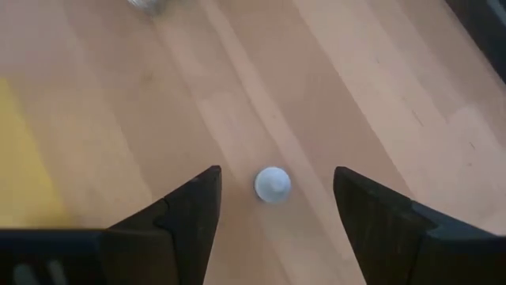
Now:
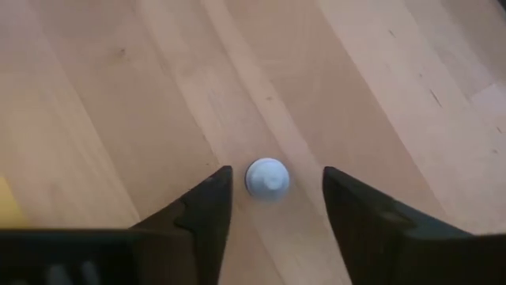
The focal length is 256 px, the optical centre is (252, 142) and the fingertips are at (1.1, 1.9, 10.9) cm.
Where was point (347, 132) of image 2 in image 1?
[341, 145]
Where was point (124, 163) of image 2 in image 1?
[149, 170]
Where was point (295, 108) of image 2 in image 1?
[296, 125]
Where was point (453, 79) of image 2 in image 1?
[432, 102]
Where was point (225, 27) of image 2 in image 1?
[238, 57]
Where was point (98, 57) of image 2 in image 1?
[130, 81]
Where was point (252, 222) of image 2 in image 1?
[260, 223]
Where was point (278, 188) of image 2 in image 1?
[281, 192]
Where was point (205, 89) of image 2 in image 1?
[219, 108]
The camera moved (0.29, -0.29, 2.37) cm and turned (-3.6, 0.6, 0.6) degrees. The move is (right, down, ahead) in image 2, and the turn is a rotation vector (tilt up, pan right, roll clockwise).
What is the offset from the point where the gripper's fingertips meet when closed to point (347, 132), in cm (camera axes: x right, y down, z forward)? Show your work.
In image 1: (341, 145)
Lens distortion: small
With the camera's turn undone = (341, 145) rotated by (3.6, -0.6, -0.6) degrees = (338, 128)
Shift in x = 338 − 347 = -9 px, too small to triangulate
Depth ≈ 13.8 cm
Right of the camera = (x − centre x) × depth ÷ focal length = (347 − 252) × 13.8 ÷ 256 = 5.1 cm
Down from the camera = (y − centre y) × depth ÷ focal length = (132 − 142) × 13.8 ÷ 256 = -0.5 cm
Offset = (right, down, depth) − fingertips = (5.1, -0.5, 13.8) − (1.1, 1.9, 10.9) = (4.0, -2.4, 2.9) cm
Between the fingers? no
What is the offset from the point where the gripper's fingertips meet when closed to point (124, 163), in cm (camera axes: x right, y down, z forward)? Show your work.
In image 1: (149, 170)
Lens distortion: small
With the camera's turn undone = (149, 170) rotated by (3.6, -0.6, -0.6) degrees = (147, 155)
Shift in x = 147 − 124 = 23 px
Pixels from centre = 147 − 252 = -105 px
Depth = (focal length × move right − pixels from centre × move ahead) ÷ shift = (256 × 0.29 − (-105) × 2.37) ÷ 23 = (74.24 − (-248.85)) ÷ 23 = 323.09 ÷ 23 = 14.0 cm
Right of the camera = (x − centre x) × depth ÷ focal length = (124 − 252) × 14.0 ÷ 256 = -7.0 cm
Down from the camera = (y − centre y) × depth ÷ focal length = (163 − 142) × 14.0 ÷ 256 = 1.1 cm
Offset = (right, down, depth) − fingertips = (-7.0, 1.1, 14.0) − (1.1, 1.9, 10.9) = (-8.1, -0.8, 3.1) cm
Between the fingers? no
